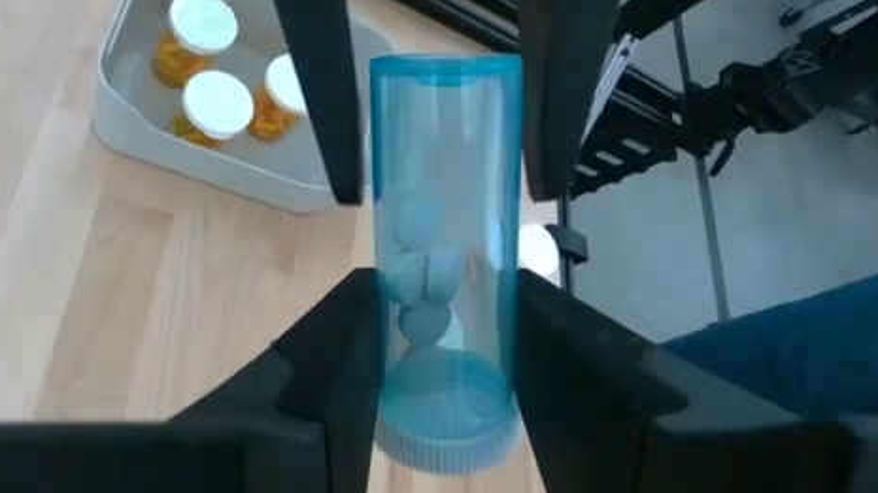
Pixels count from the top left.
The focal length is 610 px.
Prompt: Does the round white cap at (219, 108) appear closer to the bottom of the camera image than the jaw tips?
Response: No.

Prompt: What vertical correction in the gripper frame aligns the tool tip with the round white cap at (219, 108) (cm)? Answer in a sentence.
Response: In the tool frame, the vertical correction needed to align with the round white cap at (219, 108) is 2.7 cm down.

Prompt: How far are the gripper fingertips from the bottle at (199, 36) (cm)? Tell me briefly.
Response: About 34.0 cm from the bottle at (199, 36).

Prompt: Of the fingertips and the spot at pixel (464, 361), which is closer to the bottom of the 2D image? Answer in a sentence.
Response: The spot at pixel (464, 361) is nearer the bottom of the 2D image than the fingertips.

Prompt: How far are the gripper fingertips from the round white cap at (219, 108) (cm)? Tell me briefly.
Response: About 31.2 cm from the round white cap at (219, 108).

